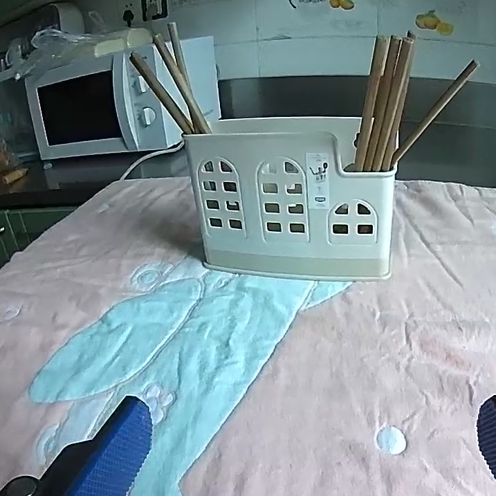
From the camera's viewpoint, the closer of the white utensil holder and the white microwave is the white utensil holder.
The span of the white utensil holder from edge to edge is 18.8 cm.
